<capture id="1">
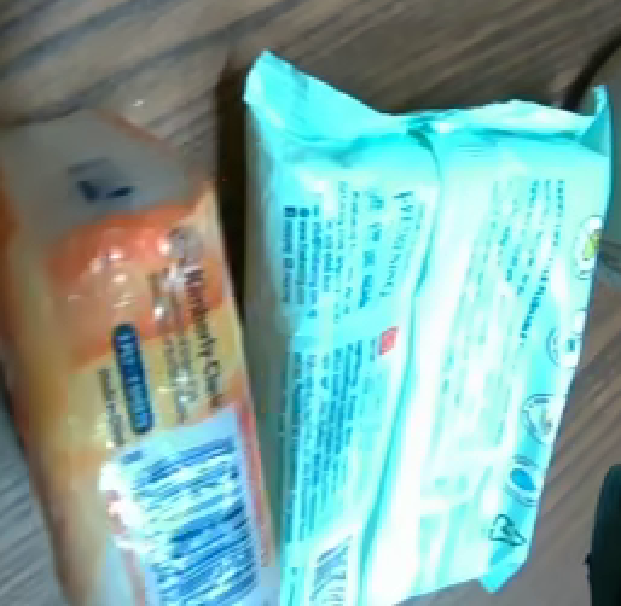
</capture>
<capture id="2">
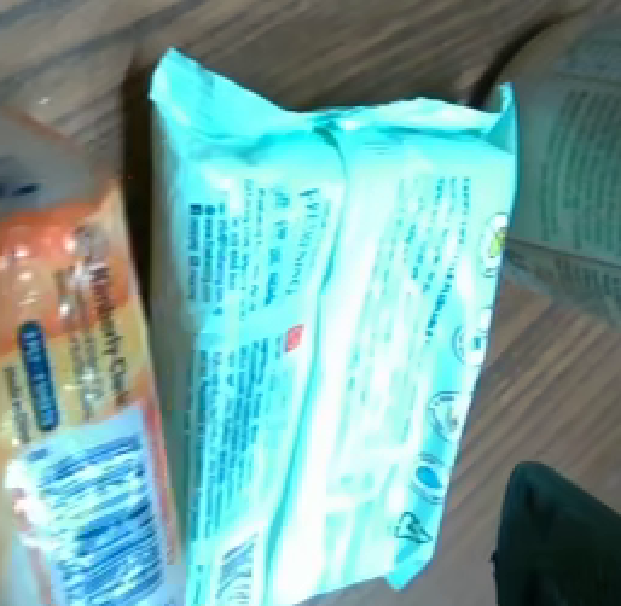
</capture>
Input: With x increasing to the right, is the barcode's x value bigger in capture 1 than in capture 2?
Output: yes
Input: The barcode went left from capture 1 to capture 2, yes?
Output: yes
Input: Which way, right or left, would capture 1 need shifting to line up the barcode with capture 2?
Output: left
